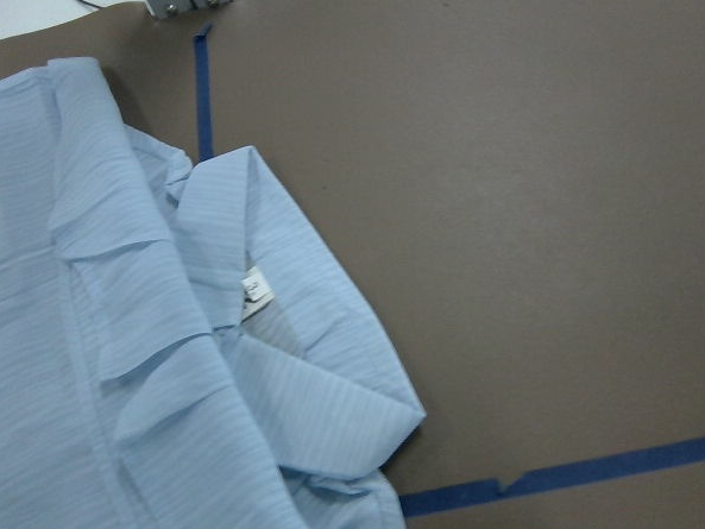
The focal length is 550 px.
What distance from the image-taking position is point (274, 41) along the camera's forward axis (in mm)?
407

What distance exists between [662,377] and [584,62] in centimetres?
21.0

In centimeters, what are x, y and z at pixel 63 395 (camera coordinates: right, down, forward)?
(-15.7, 7.1, 30.0)

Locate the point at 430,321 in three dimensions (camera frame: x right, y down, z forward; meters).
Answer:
(0.042, 0.031, 0.297)

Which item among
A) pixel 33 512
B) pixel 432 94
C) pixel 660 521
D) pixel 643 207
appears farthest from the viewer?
pixel 432 94

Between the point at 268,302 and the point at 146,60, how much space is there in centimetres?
23.2

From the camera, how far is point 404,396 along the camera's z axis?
275 mm

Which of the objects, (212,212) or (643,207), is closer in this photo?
(643,207)

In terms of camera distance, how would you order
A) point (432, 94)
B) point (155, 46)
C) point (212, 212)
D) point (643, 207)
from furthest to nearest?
point (155, 46)
point (432, 94)
point (212, 212)
point (643, 207)

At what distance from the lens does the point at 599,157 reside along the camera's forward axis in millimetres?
328

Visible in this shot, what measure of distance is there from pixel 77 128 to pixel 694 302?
395mm

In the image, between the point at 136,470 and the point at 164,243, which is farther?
the point at 164,243

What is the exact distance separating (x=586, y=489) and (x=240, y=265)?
0.699 feet

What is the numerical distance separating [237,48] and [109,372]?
0.820ft

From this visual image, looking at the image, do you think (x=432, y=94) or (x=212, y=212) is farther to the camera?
(x=432, y=94)

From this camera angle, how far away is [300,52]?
1.306ft

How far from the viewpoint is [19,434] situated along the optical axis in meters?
0.293

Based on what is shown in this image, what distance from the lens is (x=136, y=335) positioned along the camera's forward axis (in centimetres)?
30.5

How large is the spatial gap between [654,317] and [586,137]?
0.389 feet

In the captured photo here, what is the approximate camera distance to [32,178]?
1.225 ft

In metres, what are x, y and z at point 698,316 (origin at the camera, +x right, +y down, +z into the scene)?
(0.176, 0.027, 0.279)

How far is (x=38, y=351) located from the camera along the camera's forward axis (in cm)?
31.6

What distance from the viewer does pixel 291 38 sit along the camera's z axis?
15.97 inches
